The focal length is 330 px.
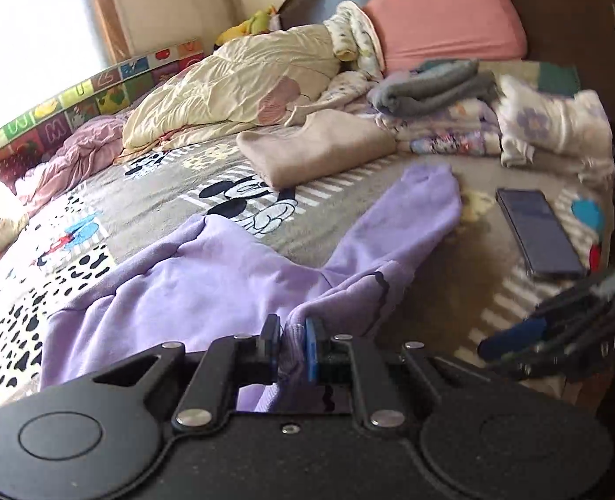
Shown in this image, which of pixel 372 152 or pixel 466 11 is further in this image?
pixel 466 11

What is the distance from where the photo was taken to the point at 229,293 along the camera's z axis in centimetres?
33.5

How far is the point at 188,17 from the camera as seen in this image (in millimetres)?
1419

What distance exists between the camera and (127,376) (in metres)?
0.072

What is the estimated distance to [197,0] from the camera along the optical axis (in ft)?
4.595

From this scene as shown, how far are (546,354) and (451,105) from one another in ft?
1.456

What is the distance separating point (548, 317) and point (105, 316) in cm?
43.5

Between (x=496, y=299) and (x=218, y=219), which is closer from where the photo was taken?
(x=496, y=299)

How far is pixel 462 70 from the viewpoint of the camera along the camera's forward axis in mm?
472

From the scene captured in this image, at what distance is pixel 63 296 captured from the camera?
40.1 cm

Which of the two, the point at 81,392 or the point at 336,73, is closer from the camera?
the point at 81,392

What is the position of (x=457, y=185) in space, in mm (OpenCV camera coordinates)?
(200, -85, 398)

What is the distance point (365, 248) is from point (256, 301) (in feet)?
0.402

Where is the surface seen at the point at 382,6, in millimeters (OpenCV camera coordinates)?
(264, -816, 857)

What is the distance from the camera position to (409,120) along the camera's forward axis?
51.8 centimetres

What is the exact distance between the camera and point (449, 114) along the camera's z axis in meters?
0.490

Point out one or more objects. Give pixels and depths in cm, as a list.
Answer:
- bed (456, 314): 26.7 cm
- phone (537, 231): 31.0 cm
- purple sweatshirt (184, 288): 35.5 cm

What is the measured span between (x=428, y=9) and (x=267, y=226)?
0.884 meters
